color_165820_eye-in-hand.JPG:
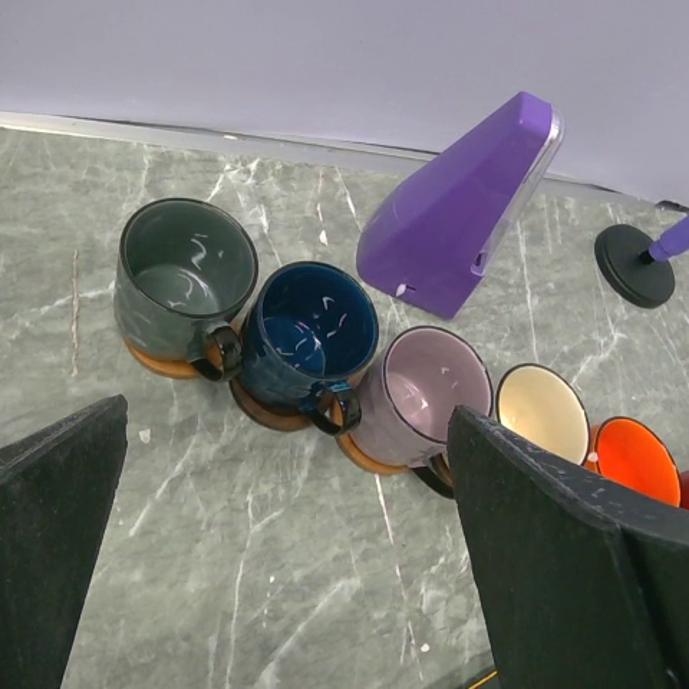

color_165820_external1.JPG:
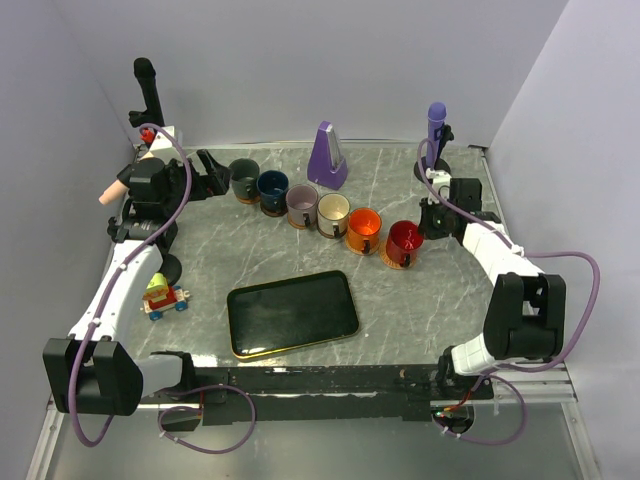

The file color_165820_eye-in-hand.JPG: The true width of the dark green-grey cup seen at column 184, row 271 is 9 centimeters.
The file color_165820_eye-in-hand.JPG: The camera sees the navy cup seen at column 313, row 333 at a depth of 45 centimeters.
